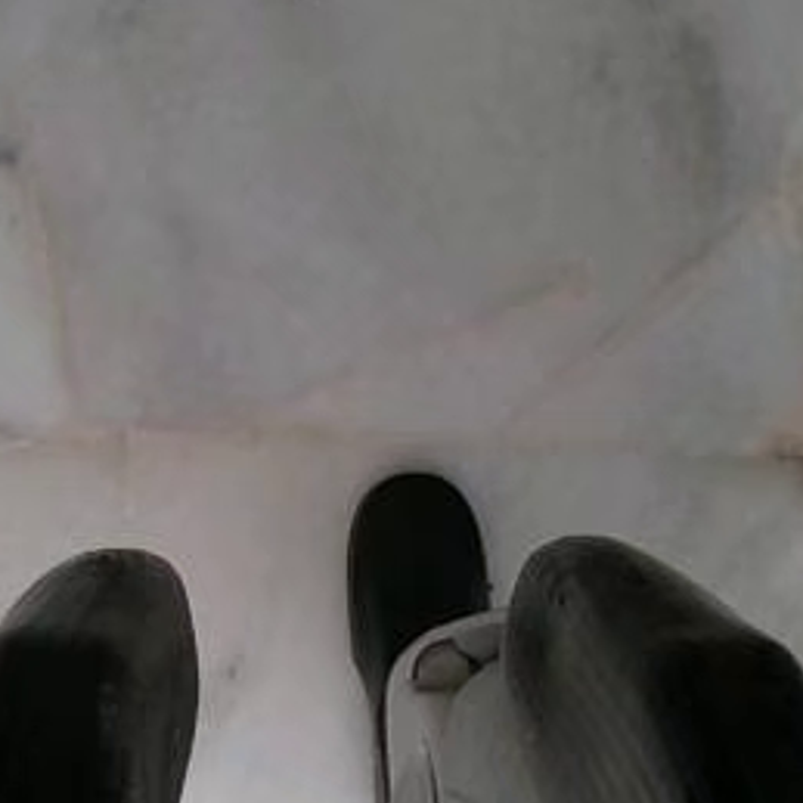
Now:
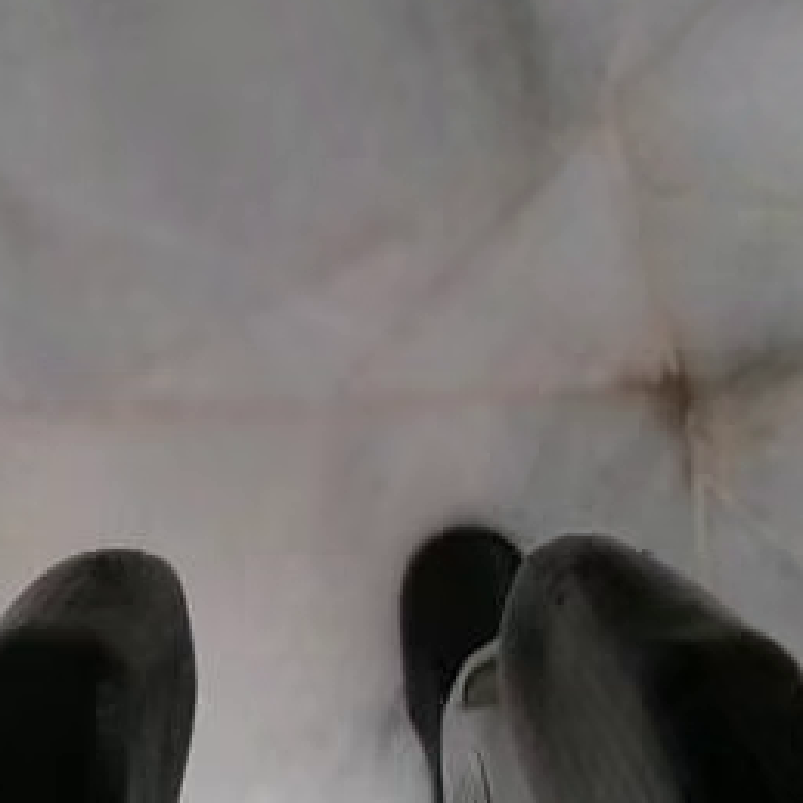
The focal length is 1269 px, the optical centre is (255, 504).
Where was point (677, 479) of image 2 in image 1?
out of view
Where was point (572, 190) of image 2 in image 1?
[741, 257]
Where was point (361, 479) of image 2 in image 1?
[509, 524]
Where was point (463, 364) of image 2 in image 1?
[620, 419]
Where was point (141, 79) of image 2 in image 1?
[322, 107]
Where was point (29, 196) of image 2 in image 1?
[200, 214]
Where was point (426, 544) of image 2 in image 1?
hidden
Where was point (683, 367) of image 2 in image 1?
out of view
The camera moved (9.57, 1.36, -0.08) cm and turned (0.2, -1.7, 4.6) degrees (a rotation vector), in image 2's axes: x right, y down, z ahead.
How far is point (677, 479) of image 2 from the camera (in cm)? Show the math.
In image 1: out of view, so can't triangulate
Depth ≈ 63.1 cm
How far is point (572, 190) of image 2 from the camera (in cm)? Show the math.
In image 1: (741, 257)
Lens distortion: small
Corrected for the turn = (741, 257) rotated by (-0.2, 1.7, -4.6) degrees = (763, 219)
Parallax in x = 763 - 572 = 191 px
Pixels from centre = 763 - 255 = 508 px
Depth = (focal length × move right - pixels from centre × move ahead) / parallax = (1269 × 9.57 - 508 × (-0.08)) / 191 = (12144.33 - (-40.64)) / 191 = 12184.97 / 191 = 63.8 cm
